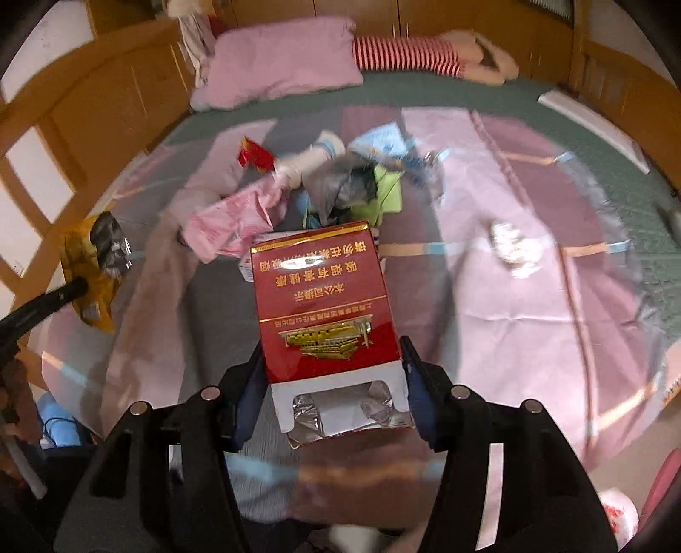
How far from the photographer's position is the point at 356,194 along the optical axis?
0.23 metres

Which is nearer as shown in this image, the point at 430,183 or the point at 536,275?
the point at 536,275

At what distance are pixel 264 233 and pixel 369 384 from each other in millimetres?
191

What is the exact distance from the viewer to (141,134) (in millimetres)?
537

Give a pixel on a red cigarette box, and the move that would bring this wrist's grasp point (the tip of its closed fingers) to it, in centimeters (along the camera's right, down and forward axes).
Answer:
(324,298), offset (-0.6, -2.8, -2.4)

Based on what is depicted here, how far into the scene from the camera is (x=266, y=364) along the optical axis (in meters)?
0.10

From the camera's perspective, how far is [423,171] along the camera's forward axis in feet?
1.05

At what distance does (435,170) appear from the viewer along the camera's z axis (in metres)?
0.32

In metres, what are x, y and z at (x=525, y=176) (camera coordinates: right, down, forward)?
(0.289, -0.154, 0.306)

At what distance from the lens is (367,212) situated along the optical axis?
25.5 centimetres

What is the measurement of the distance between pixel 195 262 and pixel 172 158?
0.41m

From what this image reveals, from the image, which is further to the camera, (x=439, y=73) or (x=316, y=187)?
(x=439, y=73)

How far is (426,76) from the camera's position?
0.66 m

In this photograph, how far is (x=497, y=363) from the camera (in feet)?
0.58

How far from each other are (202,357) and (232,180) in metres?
0.28

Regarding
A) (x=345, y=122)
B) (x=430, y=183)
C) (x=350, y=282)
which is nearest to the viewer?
(x=350, y=282)

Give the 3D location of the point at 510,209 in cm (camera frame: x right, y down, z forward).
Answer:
(20.6, -7.9, 25.4)

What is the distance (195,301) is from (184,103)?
2.999ft
